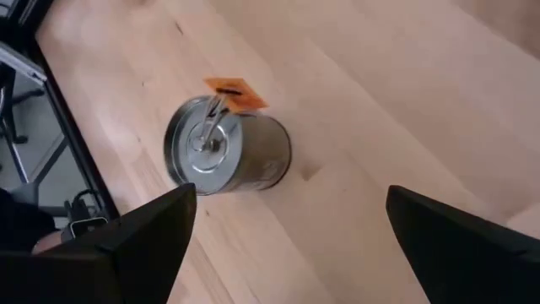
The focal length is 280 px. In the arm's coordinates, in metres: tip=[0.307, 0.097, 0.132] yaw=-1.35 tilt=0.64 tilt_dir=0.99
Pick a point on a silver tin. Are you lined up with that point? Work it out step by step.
Silver tin: pixel (245, 163)
Going straight down, the gripper lands at: (358, 184)
Error right in the picture ≈ -0.066 m
Error up in the picture ≈ 0.017 m
Picture right, in the arm's axes = (cos(yaw), sin(yaw)) = (cos(-1.35), sin(-1.35)) = (0.219, -0.976)
Picture up, in the arm's axes = (-sin(yaw), cos(yaw)) = (0.976, 0.219)
Move = error right * picture right + error up * picture up = -0.066 * (0.219, -0.976) + 0.017 * (0.976, 0.219) = (0.002, 0.068) m
Goal = tip + move = (0.307, 0.097) + (0.002, 0.068) = (0.309, 0.165) m
Distance to move = sqrt(0.002^2 + 0.068^2) = 0.068 m
Lined up (within 0.02 m)? 0.068 >= 0.02, so no
